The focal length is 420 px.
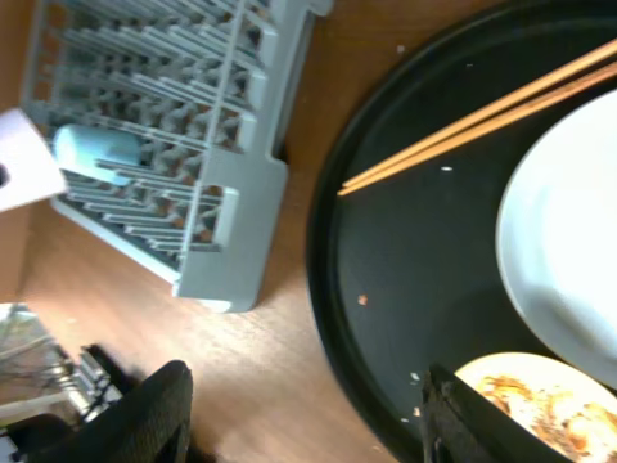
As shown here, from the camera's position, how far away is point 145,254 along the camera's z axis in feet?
1.755

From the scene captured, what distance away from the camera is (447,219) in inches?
13.18

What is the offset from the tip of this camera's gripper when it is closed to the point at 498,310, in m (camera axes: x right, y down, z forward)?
(0.141, 0.024, 0.214)

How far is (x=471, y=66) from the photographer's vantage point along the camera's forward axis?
0.330 metres

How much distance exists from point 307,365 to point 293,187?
0.593 feet

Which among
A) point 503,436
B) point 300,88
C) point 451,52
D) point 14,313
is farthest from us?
point 14,313

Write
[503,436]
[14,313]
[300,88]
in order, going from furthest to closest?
[14,313]
[300,88]
[503,436]

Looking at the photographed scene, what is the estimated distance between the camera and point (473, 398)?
0.075 meters

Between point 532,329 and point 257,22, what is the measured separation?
0.328 metres

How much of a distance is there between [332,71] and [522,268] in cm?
25.4

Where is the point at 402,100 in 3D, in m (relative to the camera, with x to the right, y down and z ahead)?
(0.082, -0.114, 0.363)

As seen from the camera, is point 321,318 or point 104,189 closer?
point 321,318

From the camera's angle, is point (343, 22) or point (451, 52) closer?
point (451, 52)

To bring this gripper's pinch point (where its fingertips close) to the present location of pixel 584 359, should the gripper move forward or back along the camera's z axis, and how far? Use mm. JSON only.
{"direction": "forward", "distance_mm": 169}

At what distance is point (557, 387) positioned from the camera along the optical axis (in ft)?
0.888

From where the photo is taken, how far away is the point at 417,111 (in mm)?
355

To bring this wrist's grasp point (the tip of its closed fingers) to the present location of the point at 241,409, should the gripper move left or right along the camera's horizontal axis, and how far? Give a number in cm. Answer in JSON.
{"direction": "left", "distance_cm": 7.4}

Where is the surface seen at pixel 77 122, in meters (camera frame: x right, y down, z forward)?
(-0.385, -0.181, 0.684)

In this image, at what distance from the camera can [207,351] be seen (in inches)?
19.74

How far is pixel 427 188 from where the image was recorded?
346 millimetres

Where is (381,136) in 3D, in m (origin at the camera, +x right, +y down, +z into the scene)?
(0.065, -0.085, 0.375)

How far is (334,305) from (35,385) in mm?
2730

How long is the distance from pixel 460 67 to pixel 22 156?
0.366 m

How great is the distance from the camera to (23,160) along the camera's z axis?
0.339 metres

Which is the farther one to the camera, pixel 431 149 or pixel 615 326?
pixel 431 149

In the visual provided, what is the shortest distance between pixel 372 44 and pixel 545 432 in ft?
1.117

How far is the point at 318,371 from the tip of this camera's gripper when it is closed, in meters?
0.326
